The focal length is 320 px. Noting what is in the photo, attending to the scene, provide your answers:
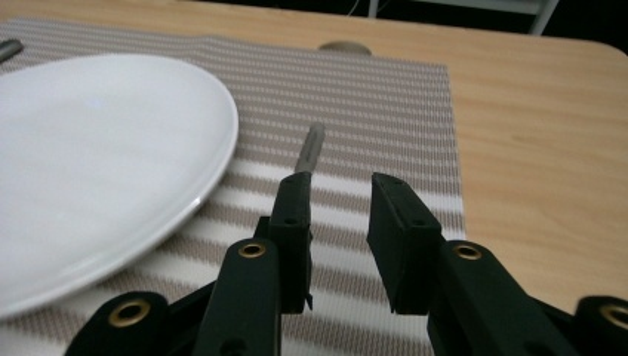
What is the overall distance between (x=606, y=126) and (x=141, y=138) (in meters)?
0.313

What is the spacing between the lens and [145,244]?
0.443ft

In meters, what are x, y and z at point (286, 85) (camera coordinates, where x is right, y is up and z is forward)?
(-0.021, 0.073, 0.253)

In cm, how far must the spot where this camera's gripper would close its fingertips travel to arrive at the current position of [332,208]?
6.0

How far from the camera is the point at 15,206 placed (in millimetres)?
168

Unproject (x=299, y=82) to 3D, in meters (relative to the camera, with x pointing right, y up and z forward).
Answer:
(-0.011, 0.076, 0.256)

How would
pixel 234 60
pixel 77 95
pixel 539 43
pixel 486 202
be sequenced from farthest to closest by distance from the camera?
1. pixel 539 43
2. pixel 234 60
3. pixel 77 95
4. pixel 486 202

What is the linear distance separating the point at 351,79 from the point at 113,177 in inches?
7.18

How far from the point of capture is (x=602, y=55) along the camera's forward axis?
0.292m

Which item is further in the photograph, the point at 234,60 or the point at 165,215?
the point at 234,60

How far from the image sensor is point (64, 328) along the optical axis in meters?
0.130

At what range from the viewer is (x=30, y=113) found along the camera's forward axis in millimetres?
219

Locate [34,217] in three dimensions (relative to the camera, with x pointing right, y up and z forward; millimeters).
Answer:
(-142, -20, 163)

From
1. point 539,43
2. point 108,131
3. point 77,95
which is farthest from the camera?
point 539,43

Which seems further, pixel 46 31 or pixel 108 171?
pixel 46 31

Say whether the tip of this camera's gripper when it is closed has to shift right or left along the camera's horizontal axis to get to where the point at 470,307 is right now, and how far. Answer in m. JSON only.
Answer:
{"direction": "right", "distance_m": 0.019}

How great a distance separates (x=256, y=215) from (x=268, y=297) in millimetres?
114

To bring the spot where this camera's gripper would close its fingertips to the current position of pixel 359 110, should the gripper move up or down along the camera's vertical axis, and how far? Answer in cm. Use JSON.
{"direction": "up", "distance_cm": 5.5}

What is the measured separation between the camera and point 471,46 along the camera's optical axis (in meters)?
0.304

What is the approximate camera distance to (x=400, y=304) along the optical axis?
7.9cm

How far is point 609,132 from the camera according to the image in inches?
8.57

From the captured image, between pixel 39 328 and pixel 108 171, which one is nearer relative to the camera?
pixel 39 328

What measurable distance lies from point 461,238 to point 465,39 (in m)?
0.239

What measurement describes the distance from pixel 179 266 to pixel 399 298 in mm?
109

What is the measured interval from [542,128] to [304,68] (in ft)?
0.598

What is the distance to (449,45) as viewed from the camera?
30.5 cm

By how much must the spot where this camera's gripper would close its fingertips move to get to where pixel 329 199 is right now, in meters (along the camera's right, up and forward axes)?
(0.000, -0.005, 0.063)
